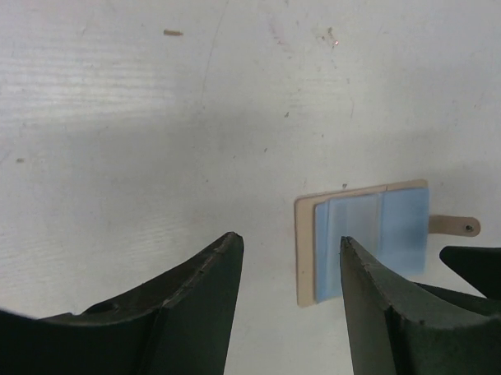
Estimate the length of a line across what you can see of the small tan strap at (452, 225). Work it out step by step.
Actual size: about 5.1 cm
Edge pixels: (428, 224), (479, 227)
Size in the image = sqrt((479 - 428)^2 + (227 - 224)^2) = 51 px
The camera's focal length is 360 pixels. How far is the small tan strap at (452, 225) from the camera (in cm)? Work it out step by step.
Depth = focal length * actual size / size in the image = 360 * 5.1 / 51 = 36.0 cm
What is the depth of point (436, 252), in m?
0.413
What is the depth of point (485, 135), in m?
0.415
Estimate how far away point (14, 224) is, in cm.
21.7
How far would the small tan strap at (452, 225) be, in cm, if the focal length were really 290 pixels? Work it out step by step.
Depth = focal length * actual size / size in the image = 290 * 5.1 / 51 = 29.0 cm
